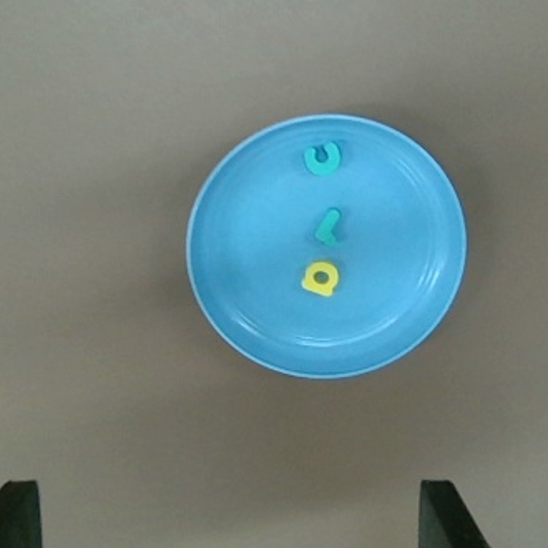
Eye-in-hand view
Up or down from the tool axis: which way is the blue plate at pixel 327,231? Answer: up
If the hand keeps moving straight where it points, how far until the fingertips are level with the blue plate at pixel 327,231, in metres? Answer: 0.306 m
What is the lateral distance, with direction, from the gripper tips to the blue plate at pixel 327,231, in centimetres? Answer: 5.0 cm to the right
